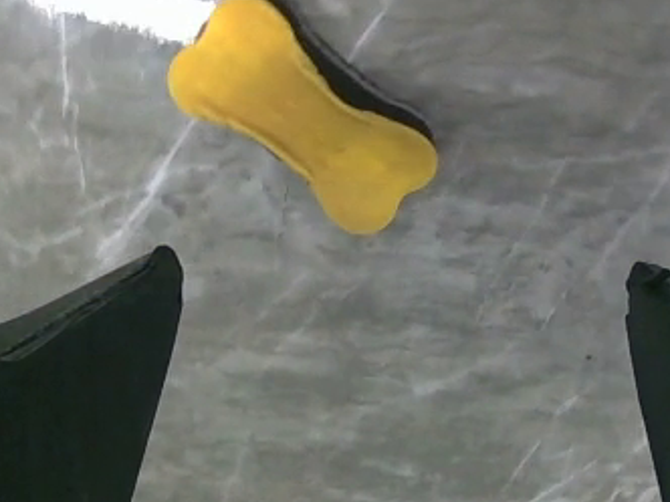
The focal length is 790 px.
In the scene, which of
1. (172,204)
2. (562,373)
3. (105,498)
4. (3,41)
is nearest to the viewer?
(105,498)

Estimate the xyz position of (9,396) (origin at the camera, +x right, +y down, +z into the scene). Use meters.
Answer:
(-0.039, 0.017, 0.104)

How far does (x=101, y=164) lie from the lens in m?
0.245

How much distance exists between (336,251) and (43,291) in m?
0.096

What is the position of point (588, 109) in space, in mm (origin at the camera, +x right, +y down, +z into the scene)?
(76, -42, 227)

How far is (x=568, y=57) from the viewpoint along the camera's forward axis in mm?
219

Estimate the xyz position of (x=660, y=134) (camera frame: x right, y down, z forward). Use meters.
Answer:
(0.100, -0.036, 0.230)

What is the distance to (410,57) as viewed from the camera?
0.222 m

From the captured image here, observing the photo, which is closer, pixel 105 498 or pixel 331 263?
pixel 105 498

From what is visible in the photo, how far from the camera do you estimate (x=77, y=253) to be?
26.1cm

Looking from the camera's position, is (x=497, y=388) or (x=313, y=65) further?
(x=497, y=388)

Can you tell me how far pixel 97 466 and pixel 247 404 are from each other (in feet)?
0.525

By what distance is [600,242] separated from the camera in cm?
24.9

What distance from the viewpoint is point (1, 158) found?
0.806 ft

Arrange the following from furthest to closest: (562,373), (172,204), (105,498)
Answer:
(562,373)
(172,204)
(105,498)

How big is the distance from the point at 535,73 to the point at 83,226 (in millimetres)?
146

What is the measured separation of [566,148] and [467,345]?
7.9 centimetres

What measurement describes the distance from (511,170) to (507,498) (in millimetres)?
140

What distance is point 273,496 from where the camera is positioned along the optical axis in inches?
12.27

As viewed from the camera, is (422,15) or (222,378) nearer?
(422,15)

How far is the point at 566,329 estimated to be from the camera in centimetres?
26.7

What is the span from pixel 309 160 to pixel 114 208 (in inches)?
2.75

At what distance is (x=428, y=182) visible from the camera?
242 mm
